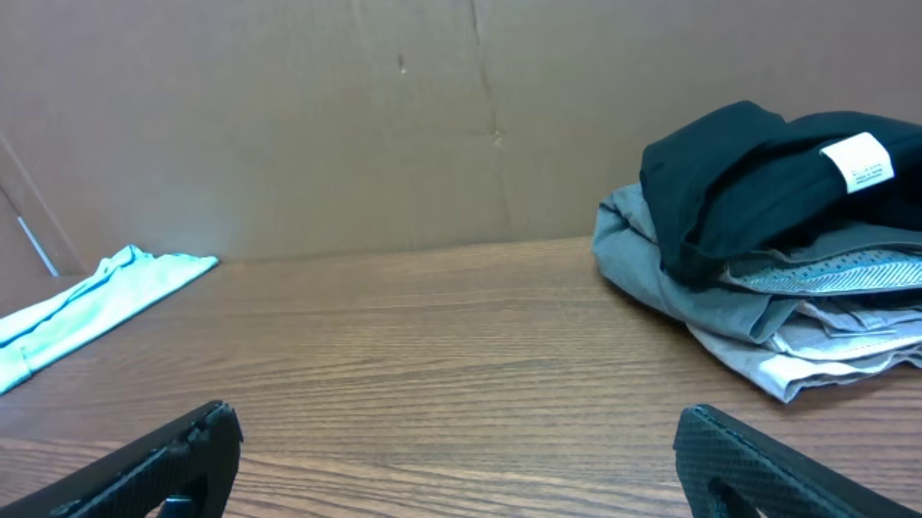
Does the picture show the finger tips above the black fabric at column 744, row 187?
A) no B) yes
A
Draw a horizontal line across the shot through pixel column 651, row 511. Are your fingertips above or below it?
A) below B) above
B
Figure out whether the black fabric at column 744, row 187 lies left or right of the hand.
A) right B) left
A
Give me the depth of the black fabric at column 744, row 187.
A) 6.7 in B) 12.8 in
B
